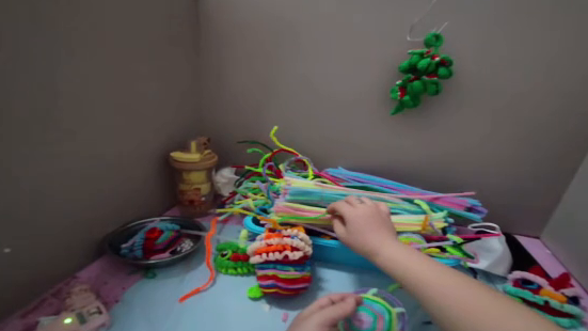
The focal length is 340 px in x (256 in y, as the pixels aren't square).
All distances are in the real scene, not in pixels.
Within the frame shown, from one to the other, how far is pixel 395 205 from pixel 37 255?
63.4 centimetres

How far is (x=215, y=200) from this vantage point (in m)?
0.734

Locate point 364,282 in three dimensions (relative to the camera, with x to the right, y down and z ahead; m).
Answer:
(0.114, 0.247, 0.537)

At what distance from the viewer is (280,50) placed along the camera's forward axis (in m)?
0.694

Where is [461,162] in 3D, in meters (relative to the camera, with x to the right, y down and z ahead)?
(0.394, -0.010, 0.767)

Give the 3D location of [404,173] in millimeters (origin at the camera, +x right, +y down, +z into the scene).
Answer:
(274, 26, 810)

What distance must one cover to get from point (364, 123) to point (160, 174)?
47.6 centimetres

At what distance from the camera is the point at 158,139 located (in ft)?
2.282

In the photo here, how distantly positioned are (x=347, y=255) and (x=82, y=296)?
399 millimetres

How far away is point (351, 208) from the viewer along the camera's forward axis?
468 millimetres

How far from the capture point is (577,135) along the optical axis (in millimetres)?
710

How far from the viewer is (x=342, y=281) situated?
1.750 feet

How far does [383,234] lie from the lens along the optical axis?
0.445 metres

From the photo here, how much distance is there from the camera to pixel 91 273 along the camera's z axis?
521mm

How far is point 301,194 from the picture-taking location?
0.573m

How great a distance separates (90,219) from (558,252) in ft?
2.945
